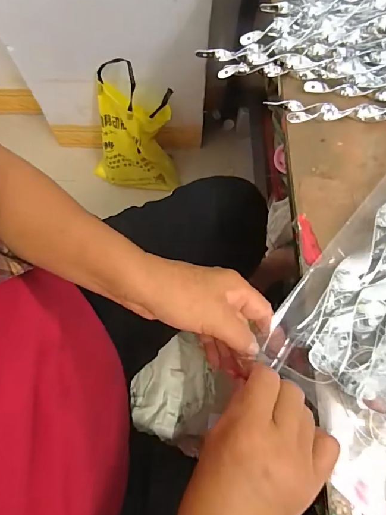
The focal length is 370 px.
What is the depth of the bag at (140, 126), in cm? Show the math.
Endpoints: (129, 61), (127, 187)
Actual span: about 32.8 cm
Span in the image = sqrt((129 - 127)^2 + (187 - 61)^2) = 126 px
Depth = focal length * actual span / span in the image = 370 * 32.8 / 126 = 96.3 cm
